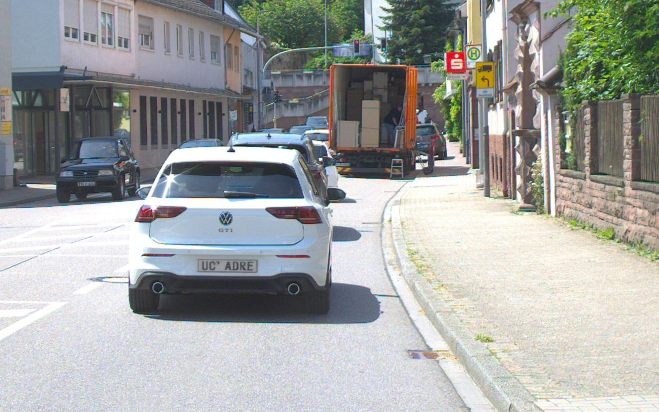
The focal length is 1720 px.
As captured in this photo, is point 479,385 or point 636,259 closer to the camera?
point 479,385

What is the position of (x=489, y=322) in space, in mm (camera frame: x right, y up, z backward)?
(1269, -917, -13636)

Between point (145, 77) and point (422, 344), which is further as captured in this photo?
point (145, 77)

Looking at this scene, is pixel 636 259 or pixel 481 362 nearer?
pixel 481 362

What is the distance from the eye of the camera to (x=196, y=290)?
14.2 metres

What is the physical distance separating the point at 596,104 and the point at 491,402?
16944mm

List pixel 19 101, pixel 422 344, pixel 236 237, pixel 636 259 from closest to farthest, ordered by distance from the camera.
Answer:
pixel 422 344
pixel 236 237
pixel 636 259
pixel 19 101

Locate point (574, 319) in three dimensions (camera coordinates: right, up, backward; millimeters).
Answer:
(1948, -896, -13762)

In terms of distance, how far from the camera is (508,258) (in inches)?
807

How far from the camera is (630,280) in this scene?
660 inches

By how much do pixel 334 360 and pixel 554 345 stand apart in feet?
5.02

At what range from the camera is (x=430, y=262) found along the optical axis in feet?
66.4

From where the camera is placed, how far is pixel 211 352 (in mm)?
12324

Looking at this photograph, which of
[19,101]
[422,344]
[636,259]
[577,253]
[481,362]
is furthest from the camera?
[19,101]

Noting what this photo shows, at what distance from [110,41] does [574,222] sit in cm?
3641

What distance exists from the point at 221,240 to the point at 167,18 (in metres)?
57.9

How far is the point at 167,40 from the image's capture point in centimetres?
7130

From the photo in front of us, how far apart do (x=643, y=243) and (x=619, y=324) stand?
7760 mm

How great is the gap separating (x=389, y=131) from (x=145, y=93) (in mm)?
12359

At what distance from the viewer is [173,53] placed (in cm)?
7177

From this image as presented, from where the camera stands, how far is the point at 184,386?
10556 millimetres

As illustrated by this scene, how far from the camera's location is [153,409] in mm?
9749

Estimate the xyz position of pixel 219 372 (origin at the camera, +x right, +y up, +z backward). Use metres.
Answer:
(-0.72, -1.08, -11.25)
